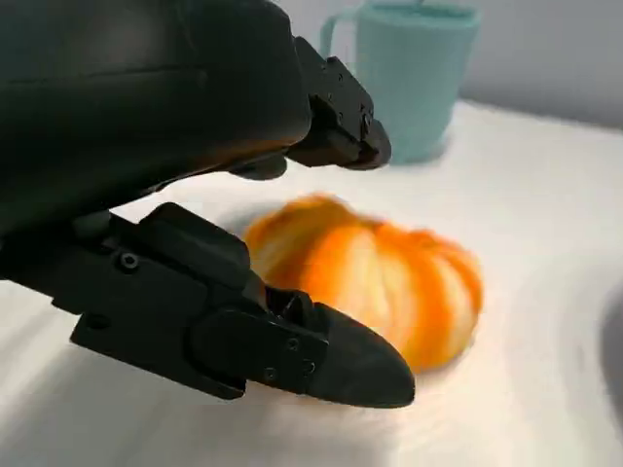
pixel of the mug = 414,73
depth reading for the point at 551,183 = 28 centimetres
